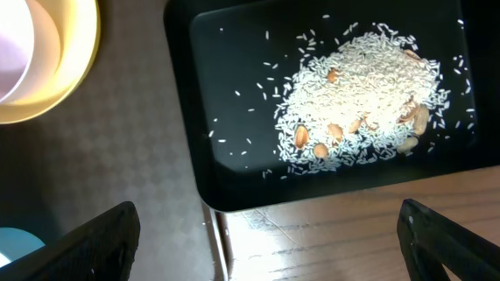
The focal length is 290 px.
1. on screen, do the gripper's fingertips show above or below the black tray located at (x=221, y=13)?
below
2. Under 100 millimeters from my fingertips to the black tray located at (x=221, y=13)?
no
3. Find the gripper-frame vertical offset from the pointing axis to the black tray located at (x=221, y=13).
up by 54 millimeters
